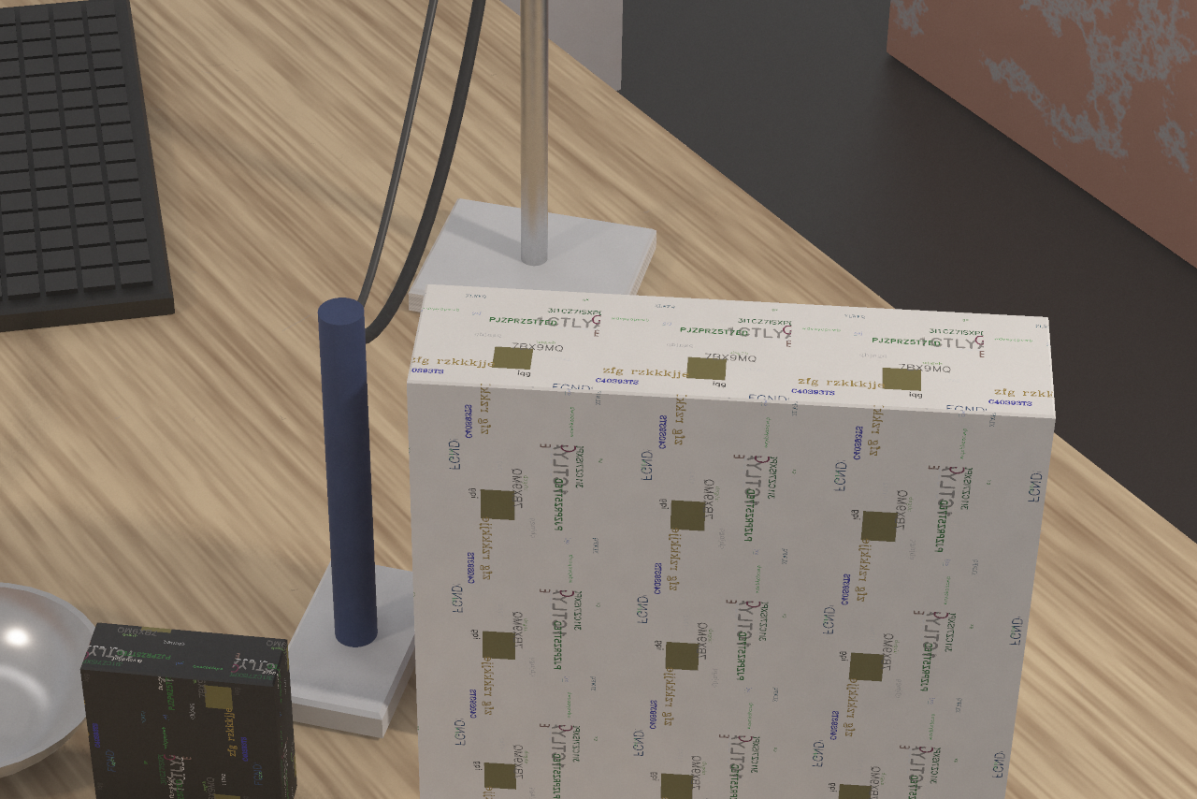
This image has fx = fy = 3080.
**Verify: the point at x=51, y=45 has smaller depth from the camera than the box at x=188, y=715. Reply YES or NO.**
NO

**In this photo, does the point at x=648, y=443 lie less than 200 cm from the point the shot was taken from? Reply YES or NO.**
YES

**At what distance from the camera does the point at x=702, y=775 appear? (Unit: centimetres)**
114 cm

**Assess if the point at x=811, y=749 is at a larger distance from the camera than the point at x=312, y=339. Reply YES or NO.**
NO

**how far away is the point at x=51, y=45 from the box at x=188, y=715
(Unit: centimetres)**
62 cm

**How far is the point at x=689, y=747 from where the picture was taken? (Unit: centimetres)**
113 cm

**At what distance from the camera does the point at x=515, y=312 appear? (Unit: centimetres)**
106 cm

